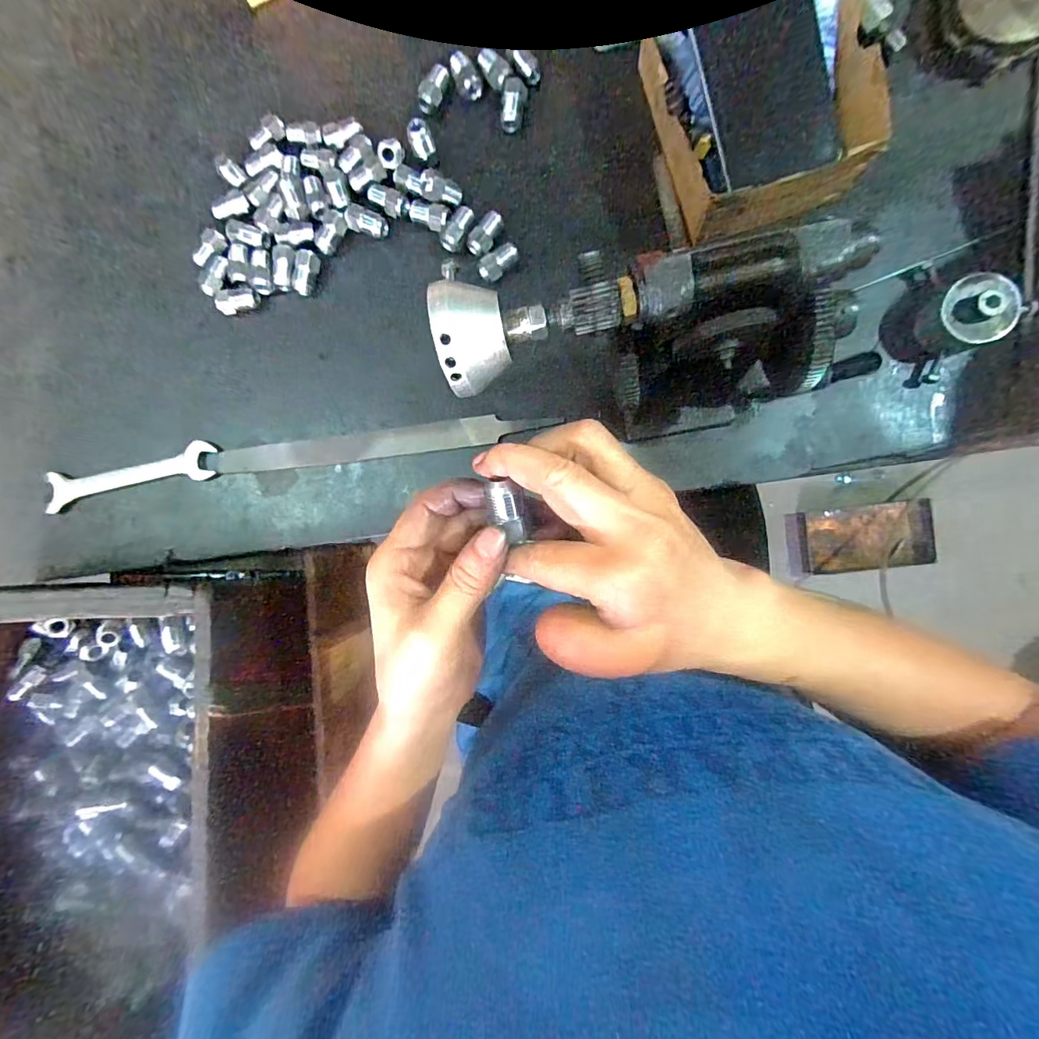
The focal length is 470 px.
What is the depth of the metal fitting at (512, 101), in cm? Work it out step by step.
Edges: (515, 76), (513, 133)
Actual size across the view ≈ 4.7 cm
Size in pixels = sqrt((515 - 513)^2 + (133 - 76)^2) = 57 px
Depth = focal length * actual size / size in pixels = 470 * 4.7 / 57 = 38.8 cm
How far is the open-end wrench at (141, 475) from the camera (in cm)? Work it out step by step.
Edges: (50, 490), (217, 454)
Actual size across the view ≈ 15.6 cm
Size in pixels = sqrt((217 - 50)^2 + (490 - 454)^2) = 171 px
Depth = focal length * actual size / size in pixels = 470 * 15.6 / 171 = 42.9 cm
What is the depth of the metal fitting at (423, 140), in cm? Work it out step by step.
Edges: (412, 117), (428, 163)
Actual size across the view ≈ 3.9 cm
Size in pixels = sqrt((428 - 412)^2 + (163 - 117)^2) = 49 px
Depth = focal length * actual size / size in pixels = 470 * 3.9 / 49 = 37.4 cm
